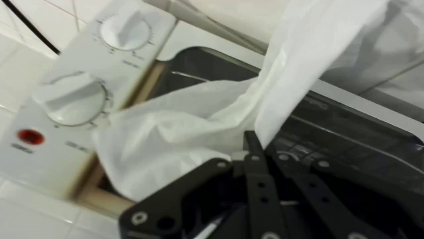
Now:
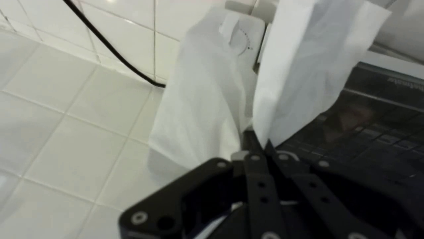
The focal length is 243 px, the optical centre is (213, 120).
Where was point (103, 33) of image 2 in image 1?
[22, 11]
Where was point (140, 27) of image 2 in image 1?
[61, 11]
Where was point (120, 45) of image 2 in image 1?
[43, 27]
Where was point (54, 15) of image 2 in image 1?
out of view
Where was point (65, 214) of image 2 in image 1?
out of view
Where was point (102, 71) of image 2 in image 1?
[26, 52]
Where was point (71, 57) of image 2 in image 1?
out of view
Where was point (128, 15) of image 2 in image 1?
out of view
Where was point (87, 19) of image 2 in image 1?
out of view
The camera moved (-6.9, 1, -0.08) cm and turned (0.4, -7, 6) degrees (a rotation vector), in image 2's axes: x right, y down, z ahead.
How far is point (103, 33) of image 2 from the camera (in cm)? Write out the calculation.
Same point in image 1: (22, 11)
Lens distortion: small
Corrected for the turn = (22, 11) rotated by (-0.4, 7, -6) degrees = (57, 39)
Disparity in x = 57 - 103 = -46 px
Pixels from centre = 57 - 213 = -156 px
Depth = (focal length * move right - pixels from centre * move ahead) / disparity = (243 * (-6.9) - (-156) * (-0.08)) / (-46) = (-1676.7 - 12.48) / (-46) = -1689.18 / (-46) = 36.7 cm
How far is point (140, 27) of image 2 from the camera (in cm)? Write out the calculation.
Same point in image 1: (61, 11)
Lens distortion: small
Corrected for the turn = (61, 11) rotated by (-0.4, 7, -6) degrees = (90, 34)
Disparity in x = 90 - 140 = -50 px
Pixels from centre = 90 - 213 = -123 px
Depth = (focal length * move right - pixels from centre * move ahead) / disparity = (243 * (-6.9) - (-123) * (-0.08)) / (-50) = (-1676.7 - 9.84) / (-50) = -1686.54 / (-50) = 33.7 cm
